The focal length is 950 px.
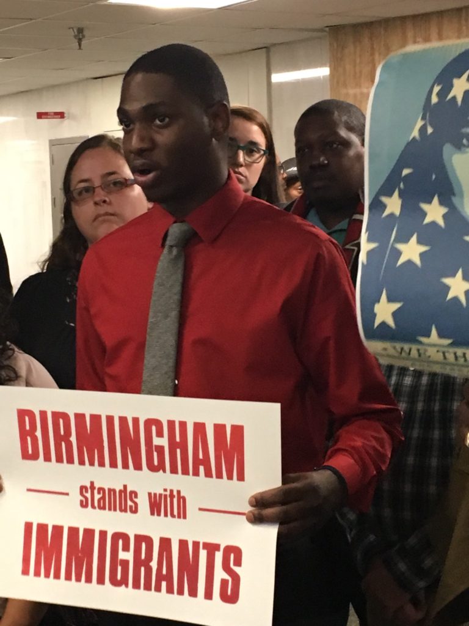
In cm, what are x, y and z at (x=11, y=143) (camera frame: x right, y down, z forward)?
(-325, -247, 1384)

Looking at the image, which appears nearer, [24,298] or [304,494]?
[304,494]

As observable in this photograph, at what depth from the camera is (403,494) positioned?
2.00m

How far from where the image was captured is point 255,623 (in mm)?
1450

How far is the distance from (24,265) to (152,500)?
40.8 ft

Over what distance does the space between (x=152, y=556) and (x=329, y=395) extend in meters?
0.39

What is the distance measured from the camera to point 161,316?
159 cm

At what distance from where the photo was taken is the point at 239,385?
155 cm

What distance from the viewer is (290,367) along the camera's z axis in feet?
5.06

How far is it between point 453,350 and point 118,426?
649mm

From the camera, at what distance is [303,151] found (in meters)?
2.55

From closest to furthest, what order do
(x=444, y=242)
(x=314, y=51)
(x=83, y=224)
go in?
(x=444, y=242) → (x=83, y=224) → (x=314, y=51)

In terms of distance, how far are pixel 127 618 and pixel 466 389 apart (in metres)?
0.69

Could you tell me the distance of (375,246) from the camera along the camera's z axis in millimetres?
1176

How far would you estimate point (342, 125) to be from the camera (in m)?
2.53

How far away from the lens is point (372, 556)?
2.02 m

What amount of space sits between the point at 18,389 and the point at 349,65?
7.71 m

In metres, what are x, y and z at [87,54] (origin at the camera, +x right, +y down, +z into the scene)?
(-1.58, -2.76, 10.12)

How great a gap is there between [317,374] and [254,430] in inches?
7.3

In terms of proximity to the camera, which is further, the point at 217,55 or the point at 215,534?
the point at 217,55

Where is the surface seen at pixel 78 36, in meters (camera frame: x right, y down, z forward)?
(-1.44, -2.55, 8.73)

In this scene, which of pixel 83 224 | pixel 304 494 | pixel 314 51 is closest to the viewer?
pixel 304 494

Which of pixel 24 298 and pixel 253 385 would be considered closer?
pixel 253 385
